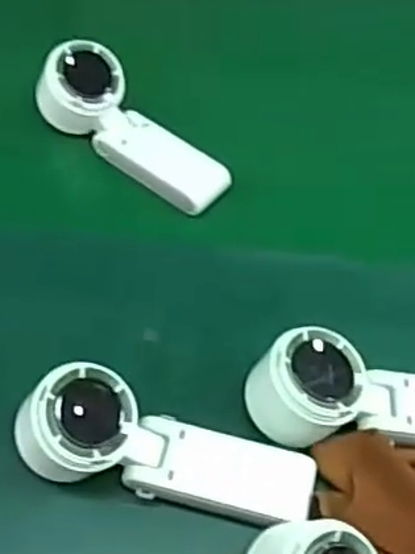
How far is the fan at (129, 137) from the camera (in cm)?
58.2
